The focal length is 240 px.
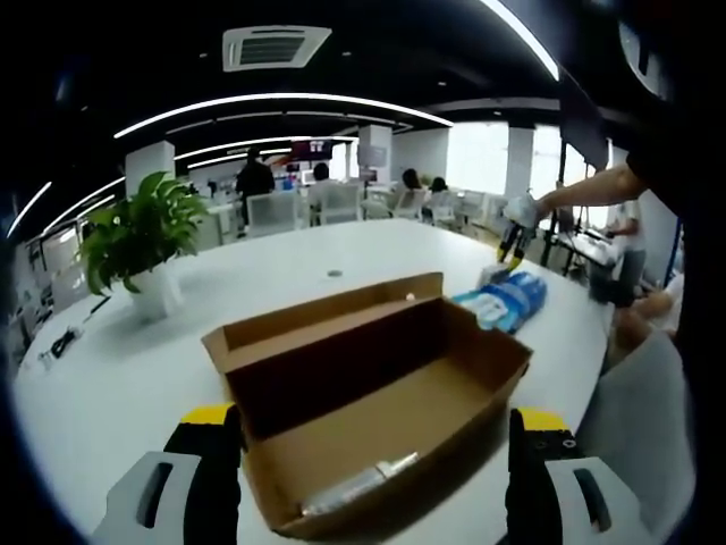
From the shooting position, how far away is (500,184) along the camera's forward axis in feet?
13.00

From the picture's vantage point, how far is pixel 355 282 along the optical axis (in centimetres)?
57.7

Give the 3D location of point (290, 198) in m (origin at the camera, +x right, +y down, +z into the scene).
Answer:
(-0.732, -0.866, 1.851)

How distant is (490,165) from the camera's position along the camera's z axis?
397.0 centimetres

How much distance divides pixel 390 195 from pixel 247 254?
269.3cm

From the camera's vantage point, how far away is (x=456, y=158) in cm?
449.6

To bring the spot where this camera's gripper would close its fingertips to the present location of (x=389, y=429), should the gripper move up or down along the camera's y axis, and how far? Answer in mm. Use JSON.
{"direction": "down", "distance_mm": 96}

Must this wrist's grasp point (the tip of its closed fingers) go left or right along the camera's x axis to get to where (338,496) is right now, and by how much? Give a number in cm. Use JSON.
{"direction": "left", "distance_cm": 2.8}

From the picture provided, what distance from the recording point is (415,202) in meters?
2.83

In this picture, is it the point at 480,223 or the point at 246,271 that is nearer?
the point at 246,271

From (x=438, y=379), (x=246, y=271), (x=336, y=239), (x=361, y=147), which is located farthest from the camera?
(x=361, y=147)

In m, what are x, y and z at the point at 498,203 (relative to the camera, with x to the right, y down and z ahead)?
(2.380, -1.836, 3.961)

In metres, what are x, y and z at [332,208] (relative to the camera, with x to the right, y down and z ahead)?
(-0.484, -1.016, 2.545)

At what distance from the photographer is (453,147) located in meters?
4.45

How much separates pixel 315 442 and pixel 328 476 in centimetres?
4.4

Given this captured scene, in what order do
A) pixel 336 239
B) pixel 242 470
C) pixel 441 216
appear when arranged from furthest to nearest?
pixel 441 216 → pixel 336 239 → pixel 242 470

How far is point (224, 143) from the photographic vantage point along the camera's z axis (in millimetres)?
4219

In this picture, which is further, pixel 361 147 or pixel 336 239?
pixel 361 147

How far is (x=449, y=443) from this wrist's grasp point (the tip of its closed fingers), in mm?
96

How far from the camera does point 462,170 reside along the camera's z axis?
4.50 m

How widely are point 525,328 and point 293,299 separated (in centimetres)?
49.1

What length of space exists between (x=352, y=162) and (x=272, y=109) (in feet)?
8.63

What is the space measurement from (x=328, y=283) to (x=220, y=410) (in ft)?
1.63

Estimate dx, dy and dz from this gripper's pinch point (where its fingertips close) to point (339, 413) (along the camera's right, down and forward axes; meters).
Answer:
(-0.040, 0.085, 0.134)

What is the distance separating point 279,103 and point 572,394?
542.3cm

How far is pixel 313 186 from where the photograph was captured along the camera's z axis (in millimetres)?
2395

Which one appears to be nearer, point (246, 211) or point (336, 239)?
point (336, 239)
